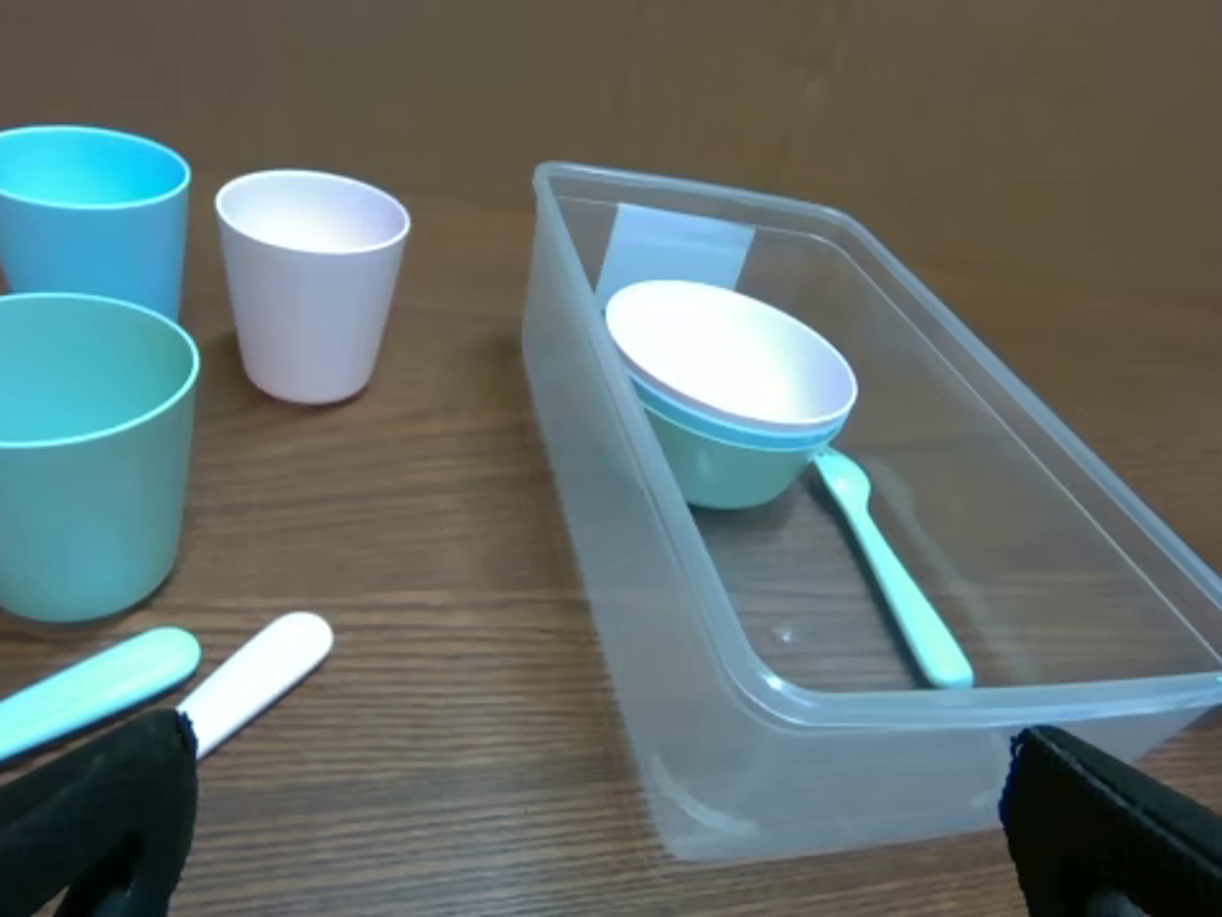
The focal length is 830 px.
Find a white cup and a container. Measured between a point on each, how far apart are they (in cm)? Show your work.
White cup: pixel (311, 227), depth ≈ 37.1 cm
Container: pixel (803, 755), depth ≈ 19.8 cm
Offset across the image ≈ 25.1 cm
Depth offset = 37.1 − 19.8 = 17.3 cm
Total distance = √(offset across the image² + depth offset²) = √(25.1² + 17.3²) = 30.5 cm
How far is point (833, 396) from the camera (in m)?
0.368
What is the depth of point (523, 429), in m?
0.402
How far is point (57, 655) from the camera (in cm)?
25.2
